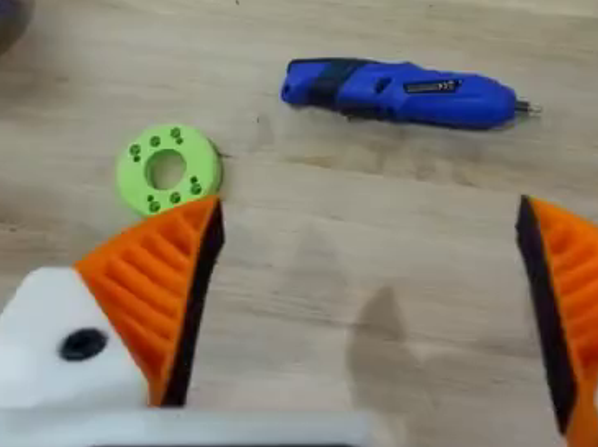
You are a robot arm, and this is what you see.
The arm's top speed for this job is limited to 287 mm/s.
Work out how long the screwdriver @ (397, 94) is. 0.222 m.
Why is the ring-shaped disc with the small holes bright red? It isn't red; the ring-shaped disc is light green.
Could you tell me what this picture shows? A gripper with orange and black fingers is open over a pale wooden surface, with a blue electric screwdriver and a green ring-shaped disc with small holes lying beyond it.
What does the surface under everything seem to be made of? It looks like light-coloured wood with a visible grain.
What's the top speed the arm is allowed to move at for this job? The arm's top speed is limited to 287 mm/s.
